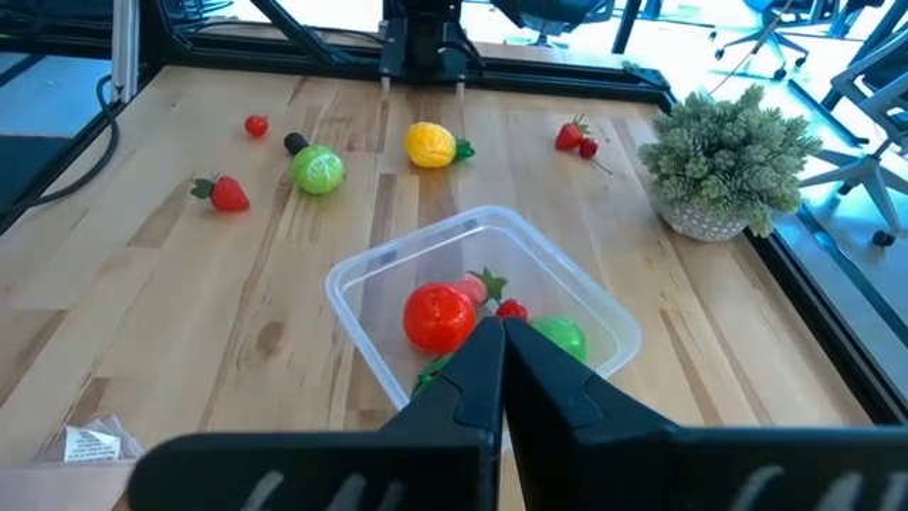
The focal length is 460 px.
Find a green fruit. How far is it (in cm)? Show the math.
Location: (556, 327)
Edges: (543, 316), (585, 348)
Apparent size = √((585 - 543)² + (348 - 316)²) = 53 px
Actual size ≈ 3.7 cm
Distance = focal length · actual size / apparent size = 460 · 3.7 / 53 = 32.1 cm
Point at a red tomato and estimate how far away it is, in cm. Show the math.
Location: (440, 312)
Edges: (416, 345), (458, 290)
Apparent size = √((458 - 416)² + (345 - 290)²) = 69 px
Actual size ≈ 5.2 cm
Distance = focal length · actual size / apparent size = 460 · 5.2 / 69 = 34.7 cm
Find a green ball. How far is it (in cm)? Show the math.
Location: (317, 165)
Edges: (299, 151), (334, 187)
Apparent size = √((334 - 299)² + (187 - 151)²) = 50 px
Actual size ≈ 5.0 cm
Distance = focal length · actual size / apparent size = 460 · 5.0 / 50 = 46.0 cm
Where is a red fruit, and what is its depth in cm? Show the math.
Location: (222, 190)
Edges: (192, 193), (244, 193)
Apparent size = 244 - 192 = 52 px
Actual size ≈ 4.8 cm
Distance = focal length · actual size / apparent size = 460 · 4.8 / 52 = 42.5 cm
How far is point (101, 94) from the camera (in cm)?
55.9
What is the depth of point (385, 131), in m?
0.583
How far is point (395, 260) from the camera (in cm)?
42.6
